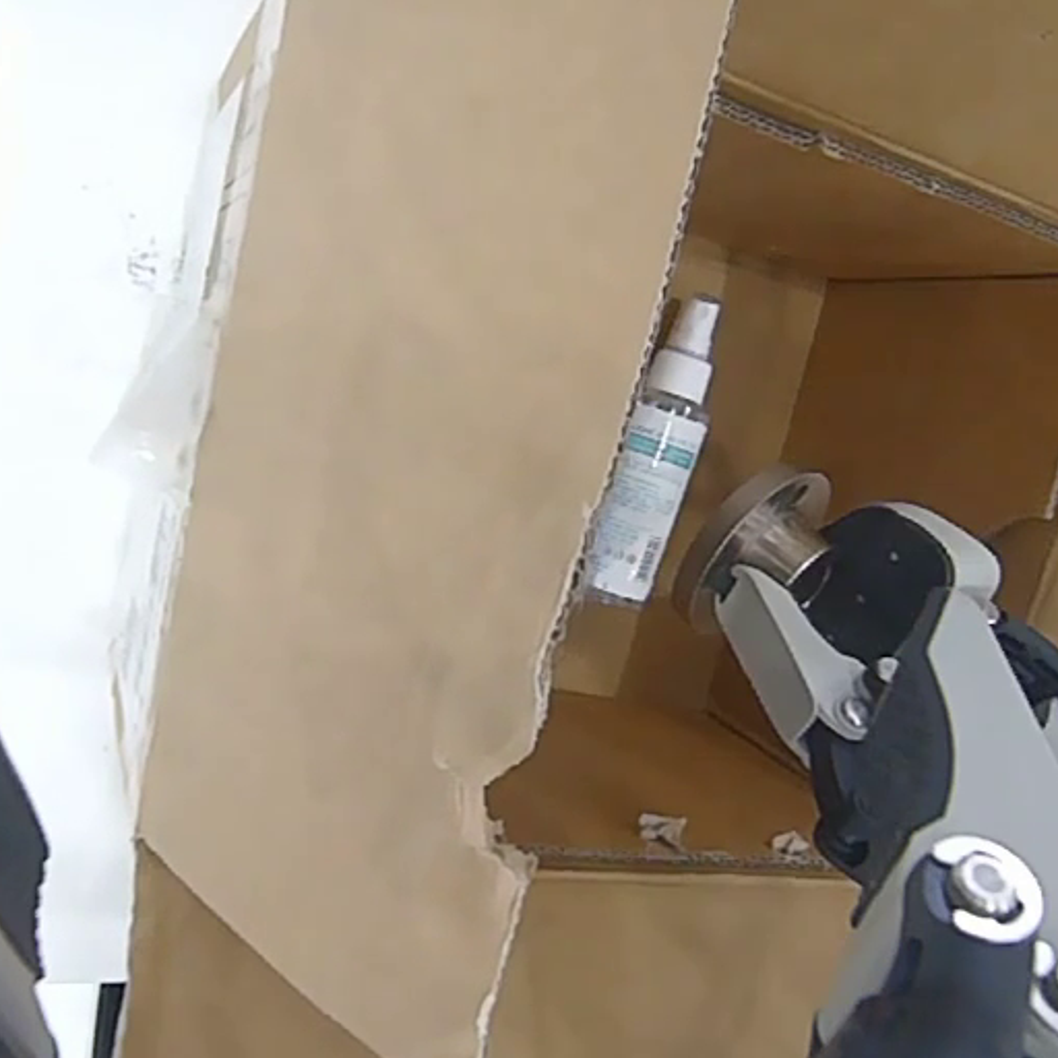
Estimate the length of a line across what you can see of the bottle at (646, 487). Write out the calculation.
Physical size ≈ 14.0 cm
Endpoints: (608, 602), (710, 298)
Size in pixels = √((710 - 608)² + (602 - 298)²) = 321 px
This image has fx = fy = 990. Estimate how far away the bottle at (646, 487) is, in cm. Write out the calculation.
Distance = focal length × physical size / size in pixels = 990 × 14.0 / 321 = 43.2 cm
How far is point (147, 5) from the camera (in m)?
0.357
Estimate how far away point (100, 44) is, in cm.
35.5
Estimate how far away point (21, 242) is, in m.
0.363
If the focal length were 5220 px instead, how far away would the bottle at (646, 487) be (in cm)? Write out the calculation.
Distance = focal length × physical size / size in pixels = 5220 × 14.0 / 321 = 227.7 cm
